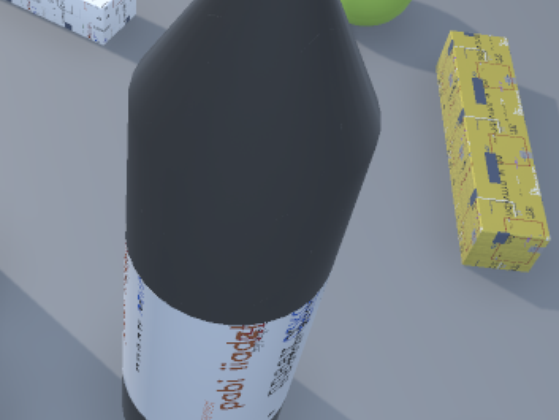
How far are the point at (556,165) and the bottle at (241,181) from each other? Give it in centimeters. approximately 42.3 cm
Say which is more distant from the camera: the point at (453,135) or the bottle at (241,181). the point at (453,135)
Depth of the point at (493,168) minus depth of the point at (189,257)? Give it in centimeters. approximately 26.6 cm
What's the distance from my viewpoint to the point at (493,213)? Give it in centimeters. approximately 54.1 cm
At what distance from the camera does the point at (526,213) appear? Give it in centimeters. approximately 54.6 cm
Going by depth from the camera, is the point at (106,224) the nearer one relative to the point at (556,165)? yes
